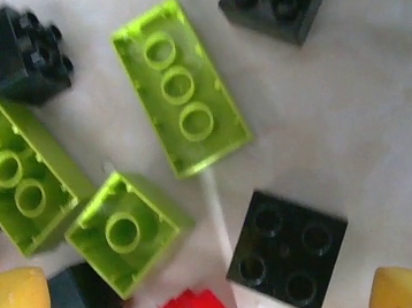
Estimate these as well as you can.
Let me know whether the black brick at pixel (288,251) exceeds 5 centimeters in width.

no

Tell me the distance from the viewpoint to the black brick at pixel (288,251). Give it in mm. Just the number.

144

